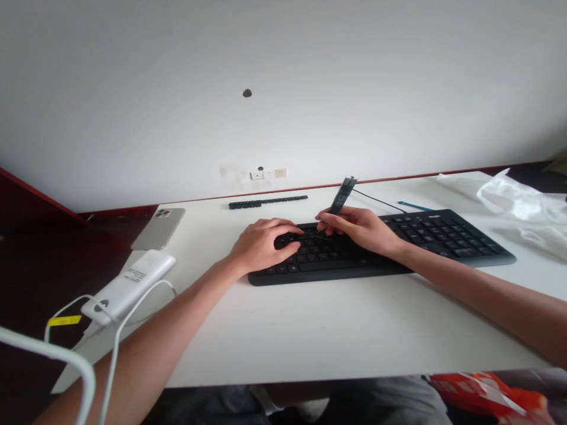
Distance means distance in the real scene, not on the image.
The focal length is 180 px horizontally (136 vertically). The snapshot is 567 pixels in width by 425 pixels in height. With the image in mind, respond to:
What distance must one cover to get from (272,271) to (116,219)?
2010mm

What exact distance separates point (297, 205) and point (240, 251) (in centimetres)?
23.1

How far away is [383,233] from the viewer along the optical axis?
0.298 metres

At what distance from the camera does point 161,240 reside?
38.3 cm

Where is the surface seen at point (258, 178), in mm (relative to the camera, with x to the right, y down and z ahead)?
(-187, -330, 1329)

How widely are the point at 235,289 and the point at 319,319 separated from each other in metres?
0.135

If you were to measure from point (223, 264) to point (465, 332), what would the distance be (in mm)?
330

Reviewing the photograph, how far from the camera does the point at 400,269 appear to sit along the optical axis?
0.325 m

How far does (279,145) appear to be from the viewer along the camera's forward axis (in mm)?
1219

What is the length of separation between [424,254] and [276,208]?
11.45 inches

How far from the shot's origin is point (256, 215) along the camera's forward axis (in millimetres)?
444

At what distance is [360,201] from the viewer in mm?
478

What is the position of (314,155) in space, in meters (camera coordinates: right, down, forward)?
(0.206, -0.512, 1.298)

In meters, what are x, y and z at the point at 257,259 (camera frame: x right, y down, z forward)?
(-0.044, 0.099, 0.290)

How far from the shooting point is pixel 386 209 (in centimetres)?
45.0

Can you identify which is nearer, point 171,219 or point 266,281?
point 266,281

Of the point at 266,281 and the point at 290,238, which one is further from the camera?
the point at 290,238

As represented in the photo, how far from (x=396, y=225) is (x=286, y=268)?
0.810 feet

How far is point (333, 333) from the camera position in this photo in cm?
25.7

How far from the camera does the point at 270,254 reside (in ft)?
0.976
